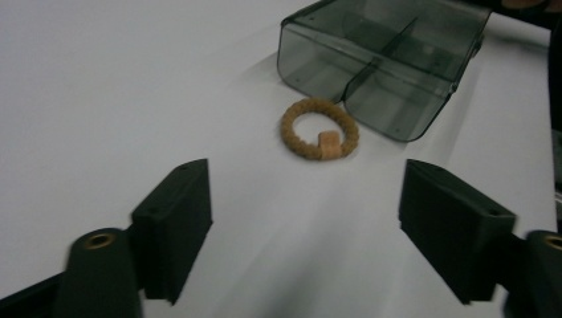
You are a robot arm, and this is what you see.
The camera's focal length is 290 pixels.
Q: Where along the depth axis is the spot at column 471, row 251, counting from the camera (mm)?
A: 67 millimetres.
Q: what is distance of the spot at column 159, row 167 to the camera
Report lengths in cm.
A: 16.1 centimetres.
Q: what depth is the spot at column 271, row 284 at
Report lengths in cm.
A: 12.7 centimetres.
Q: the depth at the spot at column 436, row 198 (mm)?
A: 79 millimetres.
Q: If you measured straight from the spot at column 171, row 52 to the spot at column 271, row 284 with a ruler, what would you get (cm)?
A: 20.7 centimetres.
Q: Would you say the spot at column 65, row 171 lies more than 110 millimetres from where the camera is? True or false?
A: True.
